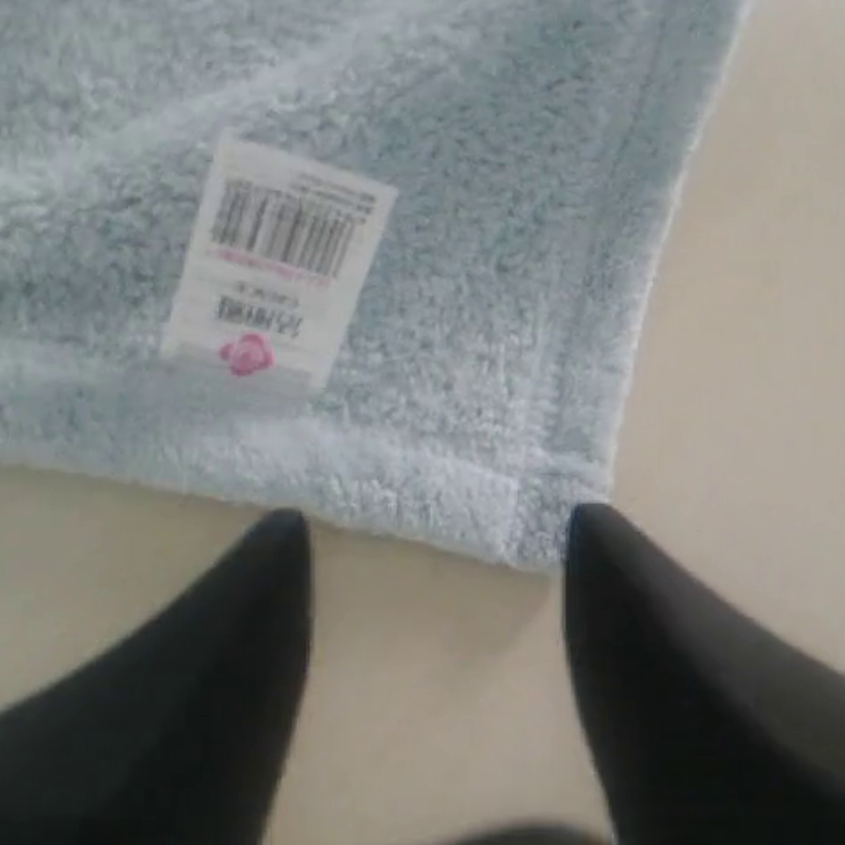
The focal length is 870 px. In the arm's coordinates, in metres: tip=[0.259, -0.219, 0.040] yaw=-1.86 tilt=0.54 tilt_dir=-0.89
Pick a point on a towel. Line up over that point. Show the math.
Towel: pixel (47, 123)
Where the gripper would land: (359, 565)
Offset right in the image: about -0.057 m
Offset up in the image: about 0.080 m
Image right, in the arm's axes = (cos(yaw), sin(yaw)) = (cos(-1.86), sin(-1.86)) = (-0.285, -0.958)
Image up, in the arm's axes = (-sin(yaw), cos(yaw)) = (0.958, -0.285)
Move = offset right * image right + offset up * image up = -0.057 * (-0.285, -0.958) + 0.080 * (0.958, -0.285) = (0.093, 0.032) m
Goal = tip + move = (0.259, -0.219) + (0.093, 0.032) = (0.352, -0.187) m
Length of the move = sqrt(0.093^2 + 0.032^2) = 0.098 m
Lined up before moving (within 0.02 m)? 0.098 >= 0.02, so no
